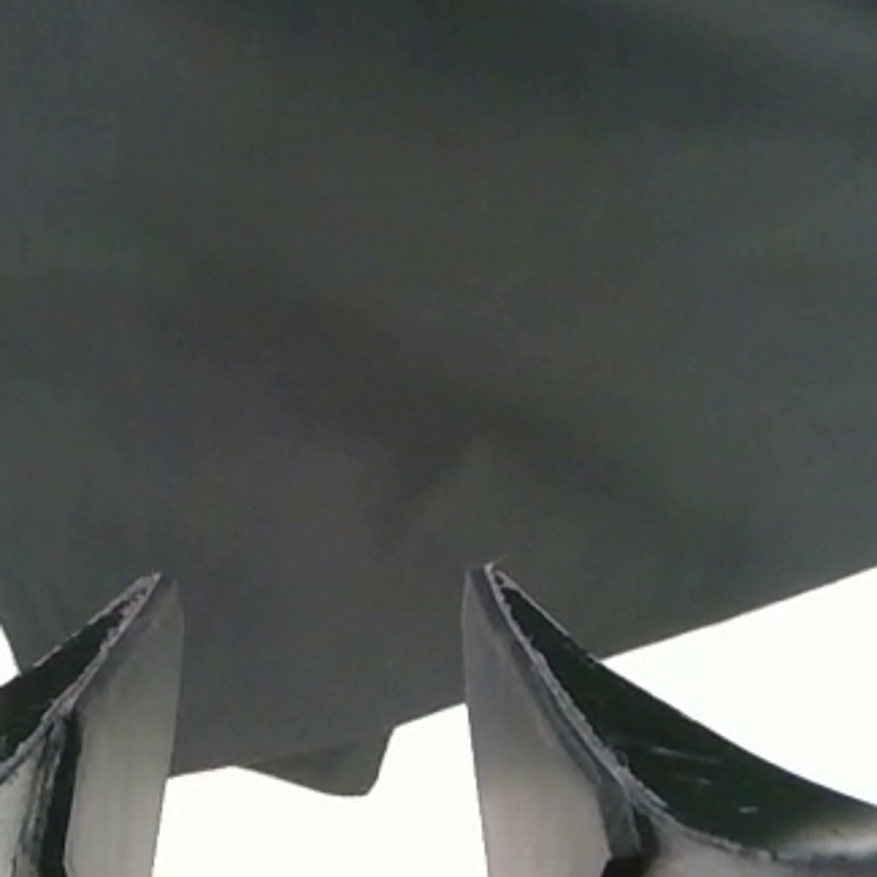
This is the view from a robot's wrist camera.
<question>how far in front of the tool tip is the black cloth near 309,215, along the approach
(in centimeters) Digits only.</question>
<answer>10.4</answer>
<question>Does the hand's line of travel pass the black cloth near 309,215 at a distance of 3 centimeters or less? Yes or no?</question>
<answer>yes</answer>
